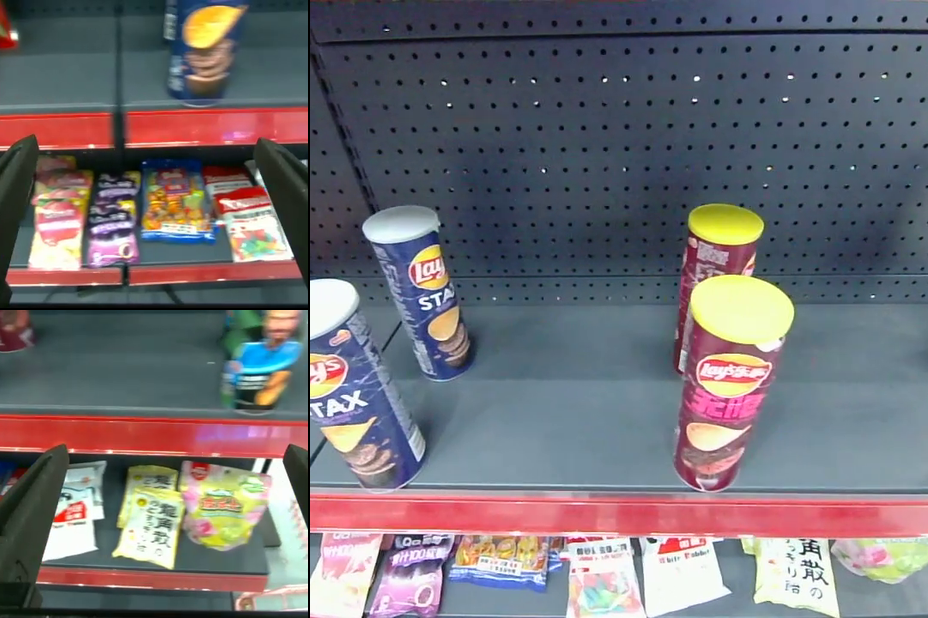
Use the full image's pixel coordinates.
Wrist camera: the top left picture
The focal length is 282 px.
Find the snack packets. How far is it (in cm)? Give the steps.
Location: (110, 214)
Opposite edges: (87, 218), (137, 219)
Size in the image = sqrt((137 - 87)^2 + (219 - 218)^2) = 50 px
Actual size ≈ 11.7 cm
Depth = focal length * actual size / size in the image = 282 * 11.7 / 50 = 66.0 cm
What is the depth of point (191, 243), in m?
0.62
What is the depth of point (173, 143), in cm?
30.9
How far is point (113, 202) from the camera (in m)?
0.68
